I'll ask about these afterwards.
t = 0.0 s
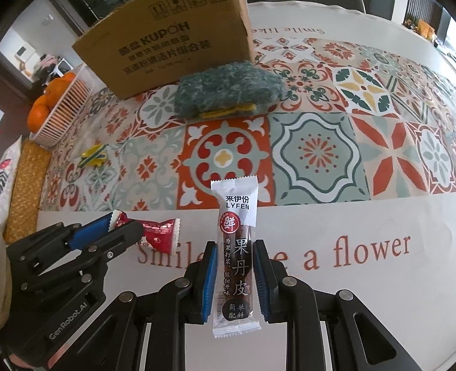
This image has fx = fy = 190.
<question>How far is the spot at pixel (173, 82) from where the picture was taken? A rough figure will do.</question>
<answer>251mm</answer>
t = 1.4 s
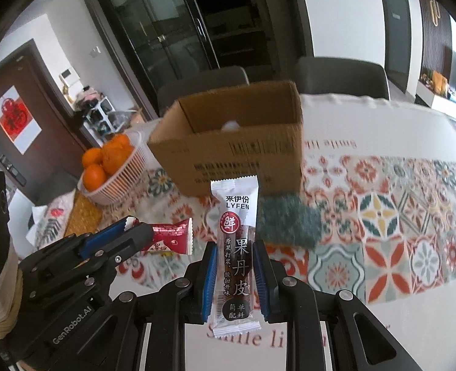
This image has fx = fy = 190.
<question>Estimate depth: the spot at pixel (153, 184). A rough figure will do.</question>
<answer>451mm</answer>
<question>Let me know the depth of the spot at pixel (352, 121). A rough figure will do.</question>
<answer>401mm</answer>
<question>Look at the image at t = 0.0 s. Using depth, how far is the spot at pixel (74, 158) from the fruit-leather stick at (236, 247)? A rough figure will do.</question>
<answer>350mm</answer>
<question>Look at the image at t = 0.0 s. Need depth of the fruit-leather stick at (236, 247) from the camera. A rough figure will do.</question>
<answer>110mm</answer>
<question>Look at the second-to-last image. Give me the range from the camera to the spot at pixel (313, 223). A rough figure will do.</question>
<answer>143mm</answer>
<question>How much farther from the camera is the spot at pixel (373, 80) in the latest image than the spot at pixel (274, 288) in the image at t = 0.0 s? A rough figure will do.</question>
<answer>376mm</answer>
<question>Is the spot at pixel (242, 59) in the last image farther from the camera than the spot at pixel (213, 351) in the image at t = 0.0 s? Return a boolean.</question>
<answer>true</answer>
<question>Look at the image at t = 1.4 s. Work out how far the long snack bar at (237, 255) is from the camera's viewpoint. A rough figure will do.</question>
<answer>108mm</answer>
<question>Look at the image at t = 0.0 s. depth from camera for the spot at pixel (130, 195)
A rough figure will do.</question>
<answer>198mm</answer>
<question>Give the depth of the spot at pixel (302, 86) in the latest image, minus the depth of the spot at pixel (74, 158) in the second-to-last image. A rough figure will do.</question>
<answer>279mm</answer>
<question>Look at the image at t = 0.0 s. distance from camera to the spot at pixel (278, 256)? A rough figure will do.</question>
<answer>141mm</answer>
